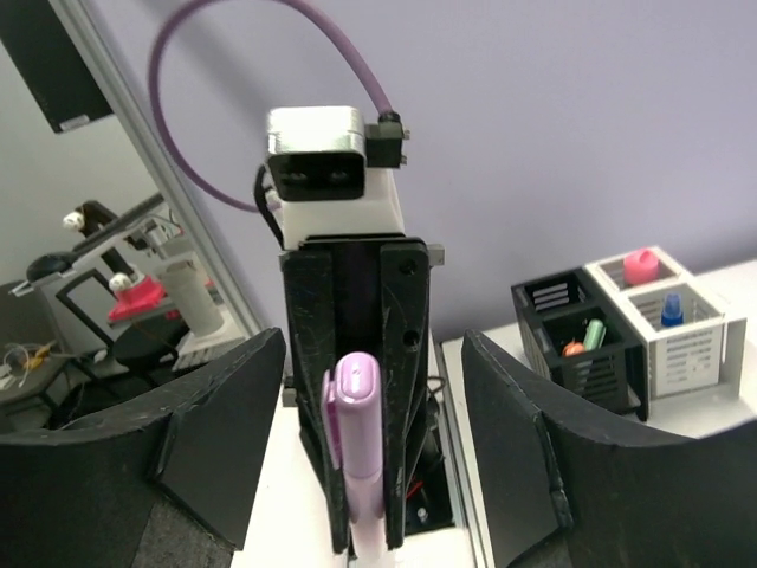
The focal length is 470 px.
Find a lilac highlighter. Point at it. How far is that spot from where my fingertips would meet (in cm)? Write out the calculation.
Where the fingertips would meet: pixel (370, 340), depth ≈ 14.9 cm
Lilac highlighter: pixel (350, 402), depth ≈ 14.0 cm
Forward = object depth - fingertip depth = 14.0 - 14.9 = -0.9 cm
Right of the fingertips ≈ -0.6 cm
Down from the fingertips ≈ 1.8 cm
Straight-line distance = √(forward² + right² + down²) = √((-0.9)² + (-0.6)² + 1.8²) = 2.1 cm
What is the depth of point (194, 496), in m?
0.08
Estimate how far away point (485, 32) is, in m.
0.64
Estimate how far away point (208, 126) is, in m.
0.69
